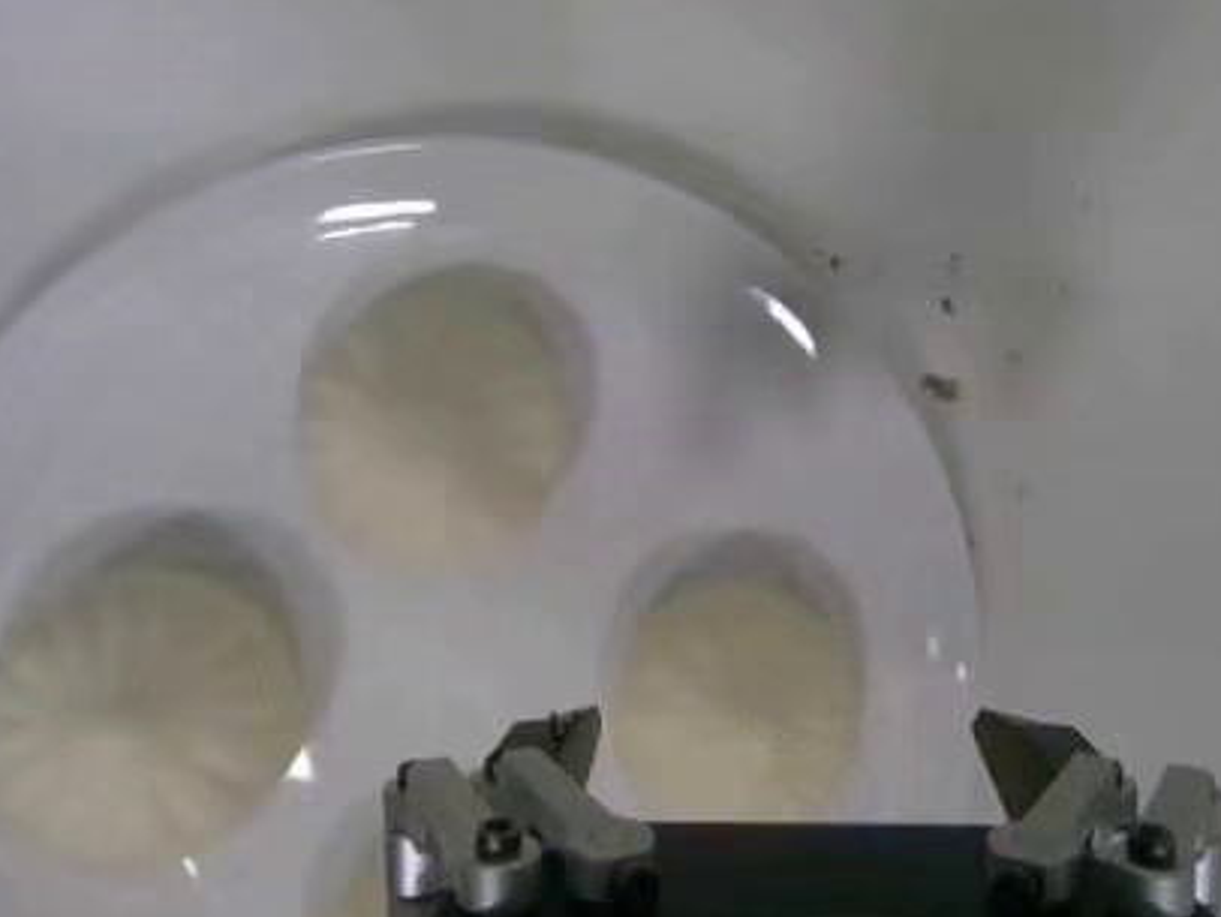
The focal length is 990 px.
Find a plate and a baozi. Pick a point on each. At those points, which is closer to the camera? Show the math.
Plate: at (133, 329), depth ~ 27.8 cm
Baozi: at (735, 677), depth ~ 32.8 cm
Depths: 27.8 < 32.8
Closer: plate
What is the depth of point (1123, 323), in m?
0.368
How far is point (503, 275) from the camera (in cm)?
30.7
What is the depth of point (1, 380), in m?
0.268
